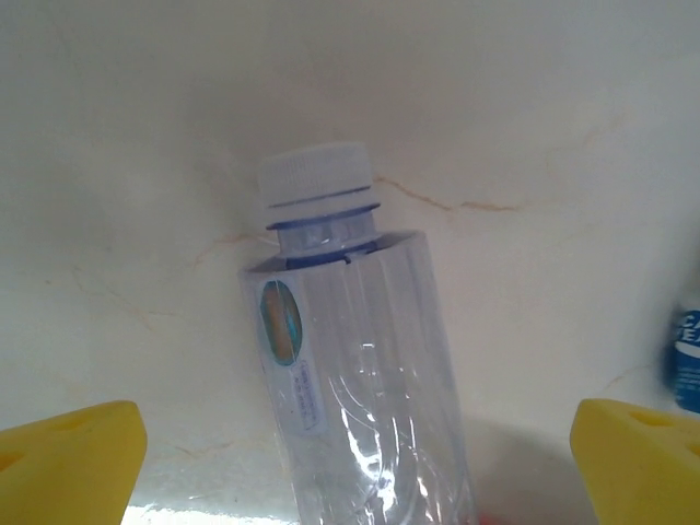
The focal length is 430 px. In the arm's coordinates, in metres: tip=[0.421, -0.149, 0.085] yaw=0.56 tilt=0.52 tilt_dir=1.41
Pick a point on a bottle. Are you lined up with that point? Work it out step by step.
Bottle: pixel (351, 454)
Going straight down, the gripper lands at: (294, 350)
Gap right in the picture ≈ 0.019 m
Gap up in the picture ≈ -0.041 m
Picture right, in the arm's axes = (cos(yaw), sin(yaw)) = (cos(0.56), sin(0.56)) = (0.847, 0.531)
Picture up, in the arm's axes = (-sin(yaw), cos(yaw)) = (-0.531, 0.847)
Move = gap right * picture right + gap up * picture up = 0.019 * (0.847, 0.531) + (-0.041) * (-0.531, 0.847) = (0.038, -0.025) m
Goal = tip + move = (0.421, -0.149) + (0.038, -0.025) = (0.459, -0.174) m
Length of the move = sqrt(0.038^2 + (-0.025)^2) = 0.045 m
Lined up (within 0.02 m)? 0.045 >= 0.02, so no
